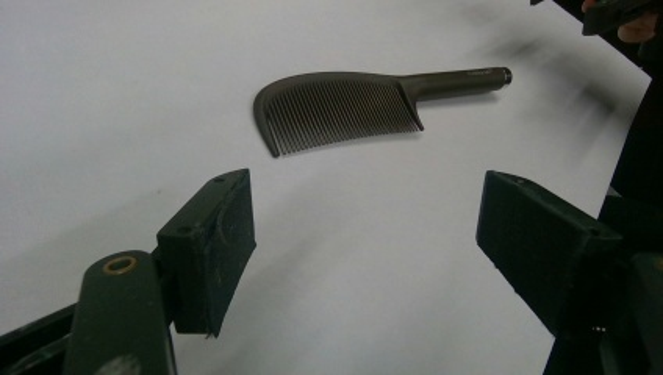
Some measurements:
Prompt: Now determine: pixel (548, 171) or pixel (476, 33), which is farther from the camera?
Response: pixel (476, 33)

Prompt: Now determine: pixel (229, 291) or pixel (27, 21), which is farther from the camera?
Response: pixel (27, 21)

Prompt: Now determine: pixel (498, 103) or pixel (385, 86), which is farther from the camera?
Response: pixel (498, 103)

Prompt: Depth reading at pixel (360, 260)? (Unit: millimetres) A rough figure will do.
Response: 169 millimetres

